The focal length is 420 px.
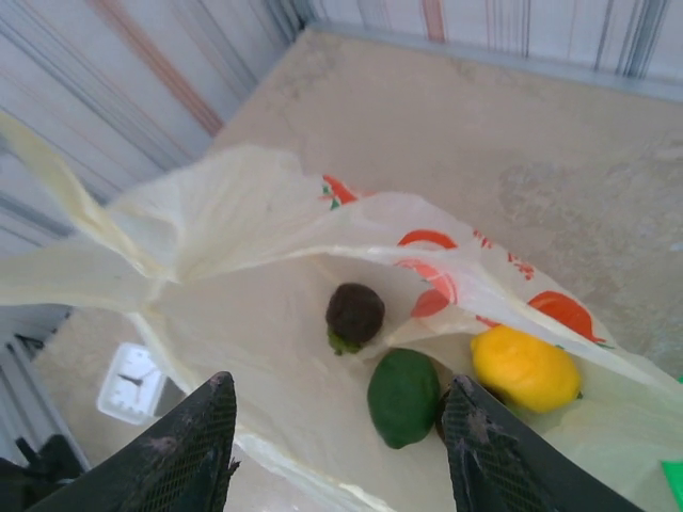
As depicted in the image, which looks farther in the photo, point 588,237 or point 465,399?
point 588,237

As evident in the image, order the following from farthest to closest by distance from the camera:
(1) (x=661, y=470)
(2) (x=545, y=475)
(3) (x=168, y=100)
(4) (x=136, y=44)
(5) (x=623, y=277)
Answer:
(3) (x=168, y=100) → (4) (x=136, y=44) → (5) (x=623, y=277) → (1) (x=661, y=470) → (2) (x=545, y=475)

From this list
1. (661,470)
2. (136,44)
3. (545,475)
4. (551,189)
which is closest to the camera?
(545,475)

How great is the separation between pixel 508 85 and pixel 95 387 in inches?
26.26

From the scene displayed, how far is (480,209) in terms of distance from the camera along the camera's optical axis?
46.6 cm

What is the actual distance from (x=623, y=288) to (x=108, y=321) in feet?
2.090

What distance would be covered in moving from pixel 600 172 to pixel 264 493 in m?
0.476

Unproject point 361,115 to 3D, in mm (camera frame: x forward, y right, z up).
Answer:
(596, 32, 195)

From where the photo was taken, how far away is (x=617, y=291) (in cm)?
38.1

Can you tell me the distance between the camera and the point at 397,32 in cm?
66.7

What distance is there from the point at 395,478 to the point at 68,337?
518 millimetres

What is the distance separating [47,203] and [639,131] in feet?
2.547

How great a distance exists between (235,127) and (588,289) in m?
0.556

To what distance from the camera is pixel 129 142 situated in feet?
2.200

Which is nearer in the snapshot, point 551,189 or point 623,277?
point 623,277

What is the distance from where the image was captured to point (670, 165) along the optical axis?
41.1 centimetres

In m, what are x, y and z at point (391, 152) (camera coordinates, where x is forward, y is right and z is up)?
(0.547, 0.068, 0.132)

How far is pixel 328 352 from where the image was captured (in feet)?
1.501

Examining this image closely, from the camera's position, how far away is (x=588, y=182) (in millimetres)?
434

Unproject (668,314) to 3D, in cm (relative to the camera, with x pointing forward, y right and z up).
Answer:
(35.9, 28.4, -5.2)

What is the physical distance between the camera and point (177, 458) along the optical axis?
0.212 feet

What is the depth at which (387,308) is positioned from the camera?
1.493 ft

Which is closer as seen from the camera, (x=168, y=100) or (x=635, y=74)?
(x=635, y=74)
